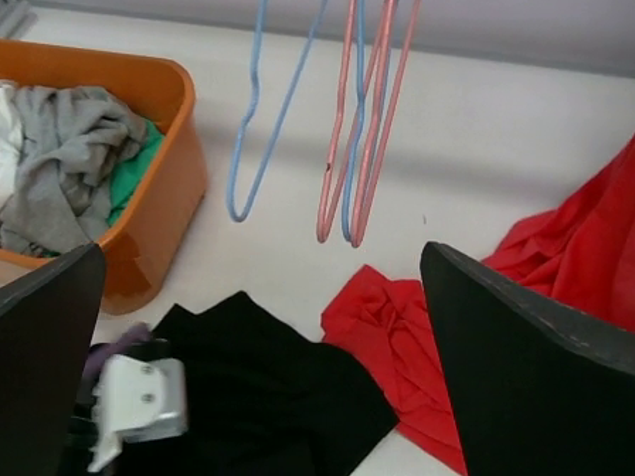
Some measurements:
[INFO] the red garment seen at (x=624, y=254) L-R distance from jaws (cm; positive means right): +30.9
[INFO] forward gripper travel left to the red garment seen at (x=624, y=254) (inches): 6.9
